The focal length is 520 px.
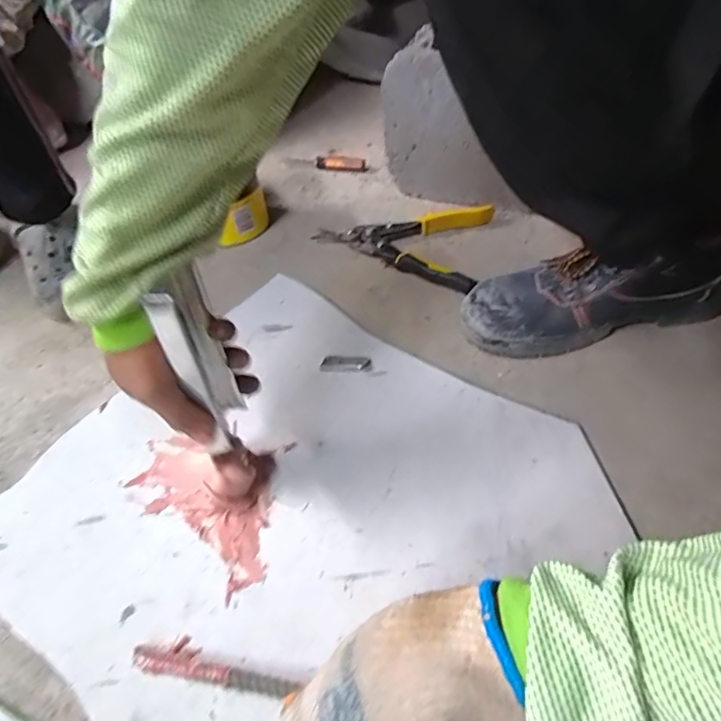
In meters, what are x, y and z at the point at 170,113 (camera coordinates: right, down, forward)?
(-0.102, -0.133, 0.281)

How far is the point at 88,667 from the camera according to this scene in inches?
14.52

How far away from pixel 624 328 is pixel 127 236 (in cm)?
47.4

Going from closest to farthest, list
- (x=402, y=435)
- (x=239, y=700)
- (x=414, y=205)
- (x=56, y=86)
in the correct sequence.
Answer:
(x=239, y=700) → (x=402, y=435) → (x=414, y=205) → (x=56, y=86)

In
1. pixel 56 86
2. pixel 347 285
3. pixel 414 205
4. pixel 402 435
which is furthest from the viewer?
pixel 56 86

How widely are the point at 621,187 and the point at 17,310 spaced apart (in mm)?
713

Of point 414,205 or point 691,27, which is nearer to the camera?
point 691,27

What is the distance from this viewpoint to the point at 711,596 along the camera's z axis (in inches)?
7.74

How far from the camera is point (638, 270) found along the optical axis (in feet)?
1.576

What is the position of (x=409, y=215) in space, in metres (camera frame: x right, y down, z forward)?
(0.072, -0.211, 0.758)

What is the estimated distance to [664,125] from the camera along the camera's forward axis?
27.1 cm

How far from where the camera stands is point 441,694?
0.788 ft

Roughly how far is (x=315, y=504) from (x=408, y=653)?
196mm

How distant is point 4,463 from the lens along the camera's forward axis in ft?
1.697

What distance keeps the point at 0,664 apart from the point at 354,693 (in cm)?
29.3

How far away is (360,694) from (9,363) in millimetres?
570

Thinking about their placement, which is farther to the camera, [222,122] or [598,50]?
[222,122]

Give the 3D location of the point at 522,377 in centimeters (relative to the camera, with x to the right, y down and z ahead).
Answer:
(16.3, 1.7, 52.8)

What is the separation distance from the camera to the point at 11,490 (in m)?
0.484

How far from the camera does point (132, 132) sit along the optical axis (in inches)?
11.17

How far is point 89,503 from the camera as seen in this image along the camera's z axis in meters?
0.463

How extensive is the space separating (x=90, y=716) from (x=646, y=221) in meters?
0.516

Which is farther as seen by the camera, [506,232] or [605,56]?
[506,232]
